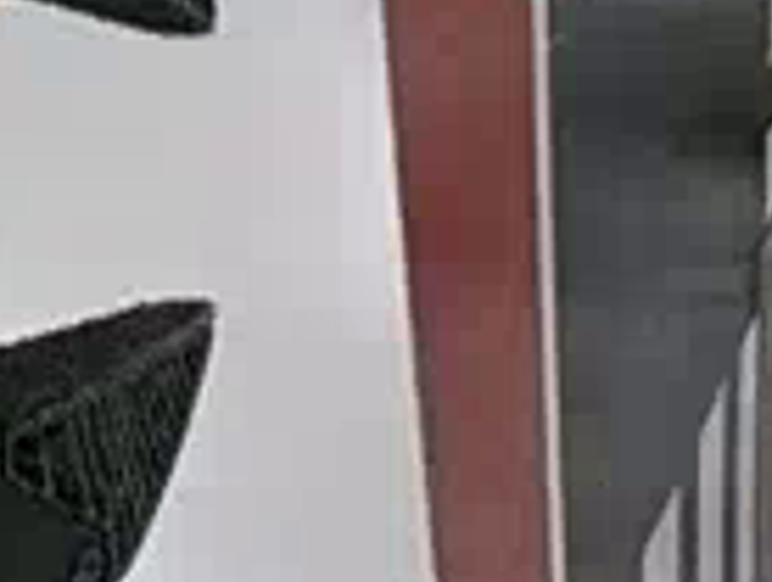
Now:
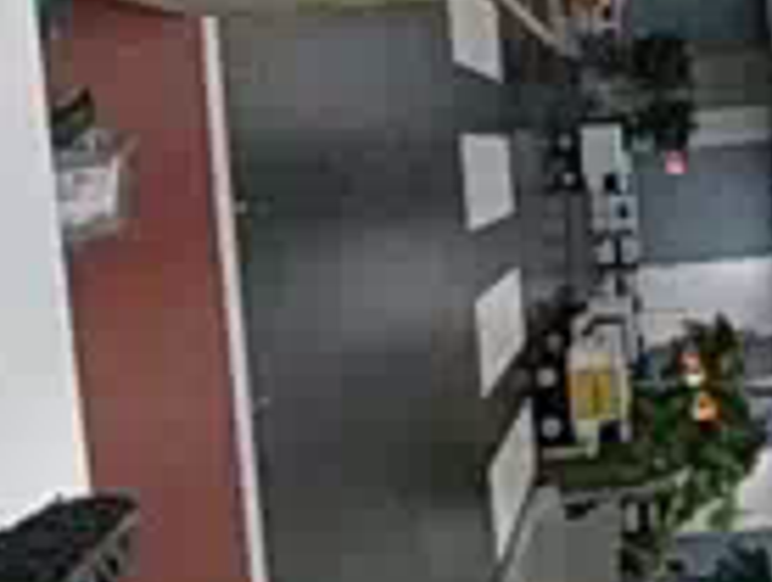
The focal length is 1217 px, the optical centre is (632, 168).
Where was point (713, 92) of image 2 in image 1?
out of view
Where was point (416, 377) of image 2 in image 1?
[706, 38]
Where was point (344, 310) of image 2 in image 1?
out of view
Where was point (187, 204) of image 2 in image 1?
out of view
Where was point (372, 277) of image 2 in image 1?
out of view
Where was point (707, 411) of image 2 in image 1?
out of view
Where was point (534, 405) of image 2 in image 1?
out of view
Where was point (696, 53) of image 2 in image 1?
out of view
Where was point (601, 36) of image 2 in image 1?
out of view
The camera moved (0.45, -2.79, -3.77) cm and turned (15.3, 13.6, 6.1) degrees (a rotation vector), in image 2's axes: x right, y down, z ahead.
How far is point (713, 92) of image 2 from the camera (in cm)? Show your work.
Match in image 1: out of view, so can't triangulate
Depth by eye: about 920.4 cm
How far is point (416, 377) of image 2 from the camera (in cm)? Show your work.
Match in image 1: (706, 38)
Lens distortion: small
With the camera's turn undone = (706, 38) rotated by (-15.3, -13.6, -6.1) degrees = (416, 375)
Shift in y = 375 - 377 = -2 px, too small to triangulate
Depth by eye: about 500.2 cm
